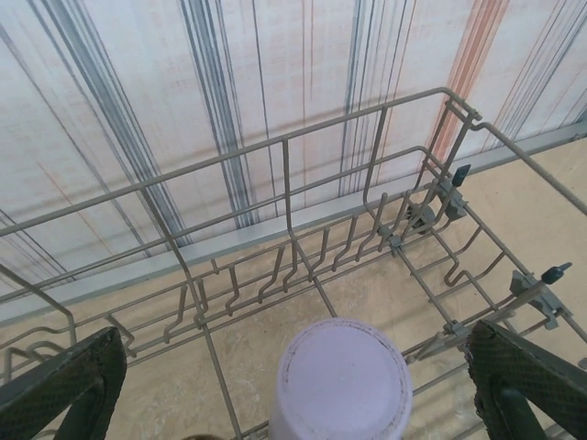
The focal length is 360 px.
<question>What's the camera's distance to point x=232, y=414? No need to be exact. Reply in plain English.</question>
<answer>I'd estimate 301 mm.</answer>
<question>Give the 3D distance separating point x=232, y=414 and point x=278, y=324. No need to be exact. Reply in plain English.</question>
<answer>It comes to 89 mm.</answer>
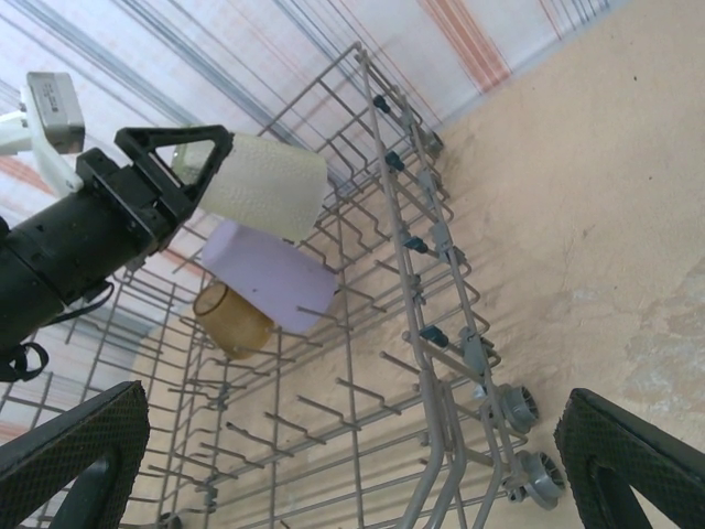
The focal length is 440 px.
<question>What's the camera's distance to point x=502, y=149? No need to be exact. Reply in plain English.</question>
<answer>I'd estimate 474 mm.</answer>
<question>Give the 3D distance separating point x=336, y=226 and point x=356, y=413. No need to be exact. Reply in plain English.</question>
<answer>It comes to 279 mm.</answer>
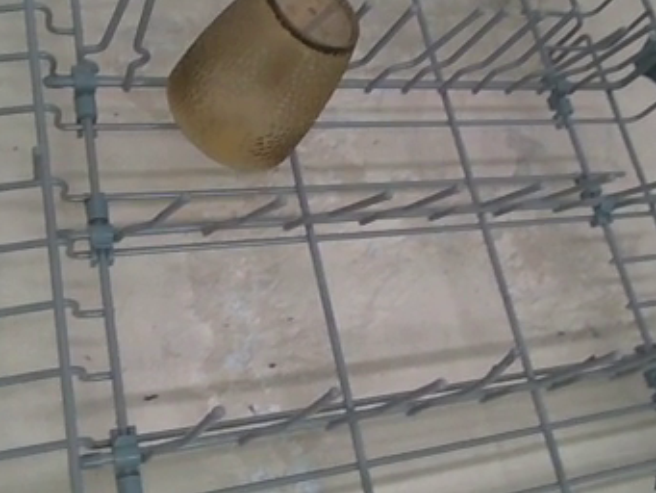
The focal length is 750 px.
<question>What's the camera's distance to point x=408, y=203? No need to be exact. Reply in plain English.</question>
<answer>I'd estimate 471 mm.</answer>
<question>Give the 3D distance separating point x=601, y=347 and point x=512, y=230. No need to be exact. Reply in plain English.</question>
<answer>It comes to 91 mm.</answer>
